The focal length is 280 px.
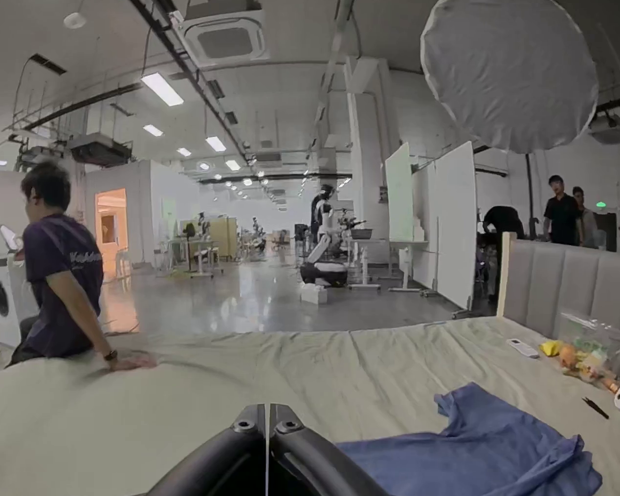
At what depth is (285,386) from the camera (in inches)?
24.07

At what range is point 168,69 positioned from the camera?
390.2 centimetres

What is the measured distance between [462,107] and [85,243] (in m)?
1.655

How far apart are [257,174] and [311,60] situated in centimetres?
333.4

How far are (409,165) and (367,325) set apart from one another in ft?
8.399

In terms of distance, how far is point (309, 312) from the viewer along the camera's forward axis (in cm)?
288.5

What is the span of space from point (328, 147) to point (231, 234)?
11.420ft

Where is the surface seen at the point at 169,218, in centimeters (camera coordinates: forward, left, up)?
(680.5, 370.0, 88.5)

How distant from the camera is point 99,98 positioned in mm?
3716

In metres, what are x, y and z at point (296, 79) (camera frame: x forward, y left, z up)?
(6.174, 0.186, 4.193)

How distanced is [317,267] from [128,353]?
339.1cm

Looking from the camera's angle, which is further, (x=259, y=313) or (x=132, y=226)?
(x=132, y=226)

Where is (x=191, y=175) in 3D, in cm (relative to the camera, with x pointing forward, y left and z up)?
(735.4, 329.2, 215.9)

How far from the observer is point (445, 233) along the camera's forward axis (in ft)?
10.494

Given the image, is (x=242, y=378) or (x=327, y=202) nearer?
(x=242, y=378)

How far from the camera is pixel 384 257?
18.200 ft

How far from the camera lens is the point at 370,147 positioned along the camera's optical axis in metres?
5.901

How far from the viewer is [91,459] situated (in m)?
0.275

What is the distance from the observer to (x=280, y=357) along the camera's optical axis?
0.773m

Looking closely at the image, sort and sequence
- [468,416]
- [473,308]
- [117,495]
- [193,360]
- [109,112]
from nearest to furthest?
[117,495] < [468,416] < [193,360] < [473,308] < [109,112]

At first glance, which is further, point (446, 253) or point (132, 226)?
point (132, 226)

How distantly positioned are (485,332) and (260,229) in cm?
636.4

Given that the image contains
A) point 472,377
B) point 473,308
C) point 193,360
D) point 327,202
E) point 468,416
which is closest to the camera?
point 468,416
